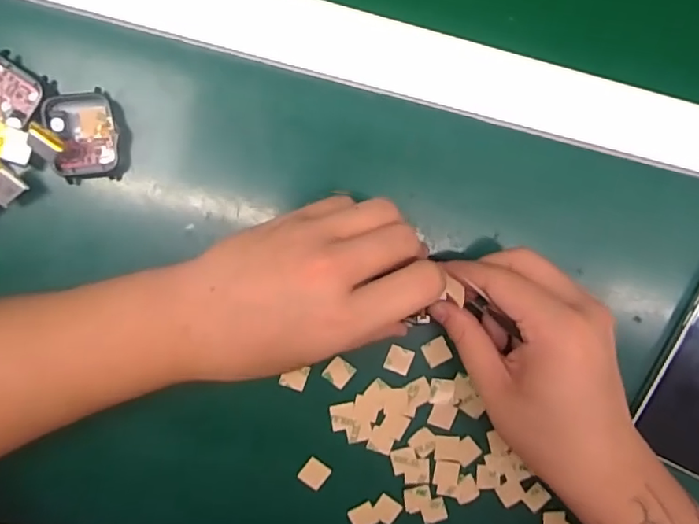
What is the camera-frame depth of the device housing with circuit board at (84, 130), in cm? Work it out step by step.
Opposite edges: (73, 93), (90, 177)
Actual size parallel to the image plane ≈ 4.7 cm
Size in the image = sqrt((90 - 73)^2 + (177 - 93)^2) = 86 px
Focal length ≈ 550 px
Depth = focal length * actual size / size in the image = 550 * 4.7 / 86 = 30.1 cm
